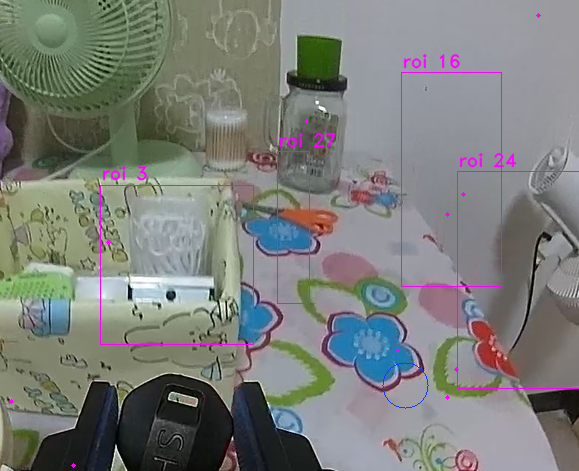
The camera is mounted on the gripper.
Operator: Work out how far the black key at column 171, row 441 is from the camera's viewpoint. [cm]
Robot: 10.7
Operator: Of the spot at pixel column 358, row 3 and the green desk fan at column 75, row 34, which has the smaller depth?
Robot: green desk fan at column 75, row 34
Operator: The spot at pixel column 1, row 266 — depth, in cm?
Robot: 30.9
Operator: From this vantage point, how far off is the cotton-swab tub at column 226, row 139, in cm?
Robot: 58.2
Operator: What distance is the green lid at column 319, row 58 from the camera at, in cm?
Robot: 49.0
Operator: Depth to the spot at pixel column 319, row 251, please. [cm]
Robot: 44.9
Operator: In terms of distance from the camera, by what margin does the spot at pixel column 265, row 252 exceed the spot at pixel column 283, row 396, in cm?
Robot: 14.7
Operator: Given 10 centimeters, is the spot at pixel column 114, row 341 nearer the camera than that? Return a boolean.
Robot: False
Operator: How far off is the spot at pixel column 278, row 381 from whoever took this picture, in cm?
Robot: 30.1
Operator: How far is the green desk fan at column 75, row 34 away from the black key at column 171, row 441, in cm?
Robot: 38.7
